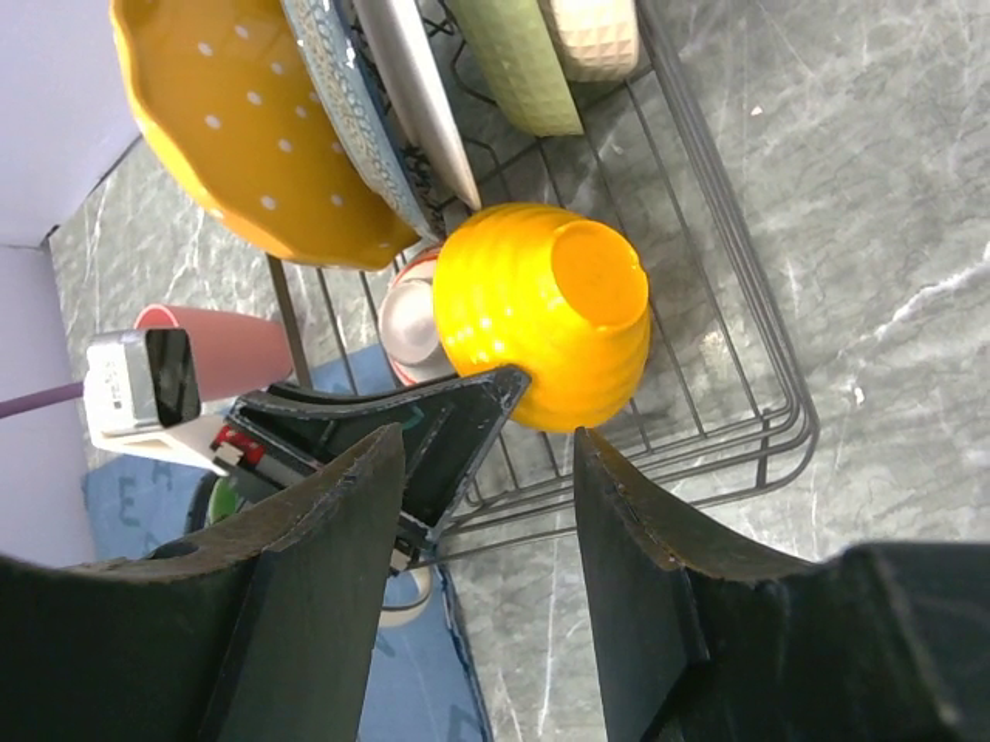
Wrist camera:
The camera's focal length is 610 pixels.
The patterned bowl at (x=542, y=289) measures 9.9 cm across.
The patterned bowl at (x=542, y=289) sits 25.9 cm from the camera.
